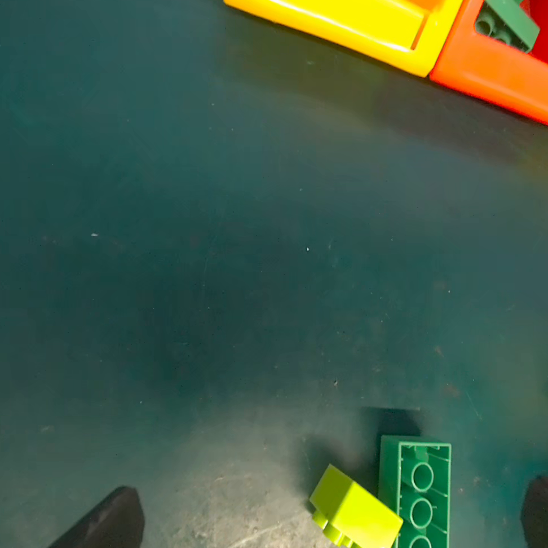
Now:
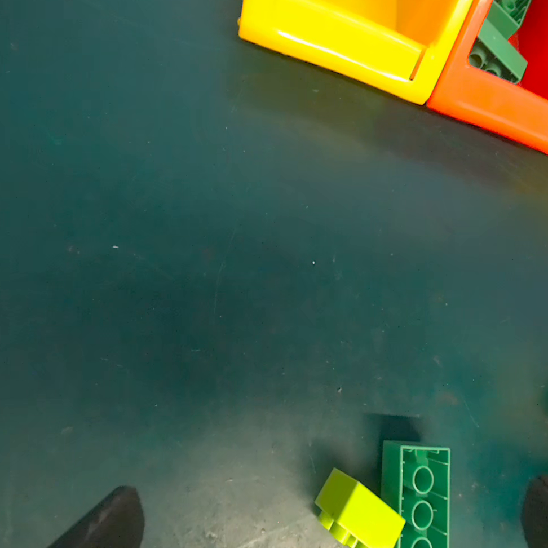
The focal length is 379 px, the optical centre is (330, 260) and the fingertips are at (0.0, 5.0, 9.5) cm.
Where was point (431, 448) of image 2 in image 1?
[432, 444]
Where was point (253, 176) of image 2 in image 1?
[243, 156]
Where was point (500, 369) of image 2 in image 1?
[505, 359]
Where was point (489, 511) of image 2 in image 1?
[492, 506]
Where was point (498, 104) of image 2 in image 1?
[507, 75]
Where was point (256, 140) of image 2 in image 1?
[246, 117]
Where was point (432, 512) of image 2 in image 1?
[432, 509]
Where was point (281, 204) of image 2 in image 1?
[273, 186]
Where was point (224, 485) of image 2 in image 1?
[214, 484]
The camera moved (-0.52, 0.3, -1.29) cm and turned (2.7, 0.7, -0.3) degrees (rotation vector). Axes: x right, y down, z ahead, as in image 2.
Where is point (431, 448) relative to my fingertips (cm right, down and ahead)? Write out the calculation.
Match in image 1: (432, 444)
Lens distortion: small
Corrected for the turn = (432, 444) rotated by (-2.7, -0.7, 0.3) degrees = (428, 466)
Shift in y = 466 - 448 = 18 px
Pixels from centre = 466 - 260 = 206 px
Depth = (focal length × move down - pixels from centre × move ahead) / shift = (379 × 0.3 - 206 × (-1.29)) / 18 = (113.7 - (-265.74)) / 18 = 379.44 / 18 = 21.1 cm
Right of the camera ≈ 5.7 cm
Down from the camera ≈ 9.8 cm
Offset = (right, down, depth) - fingertips = (5.7, 9.8, 21.1) - (0.0, 5.0, 9.5) = (5.7, 4.8, 11.6) cm
Would the fingertips close on that exact spot? no
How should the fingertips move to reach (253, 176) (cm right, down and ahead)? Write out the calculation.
Match in image 1: (243, 156)
Lens distortion: small, but non-square pixels can throw off triangulation
Estimated depth ≈ 21.6 cm
Right of the camera ≈ -4.3 cm
Down from the camera ≈ -4.5 cm
Offset = (right, down, depth) - fingertips = (-4.3, -4.5, 21.6) - (0.0, 5.0, 9.5) = (-4.3, -9.5, 12.1) cm
Would the fingertips close on that exact spot? no
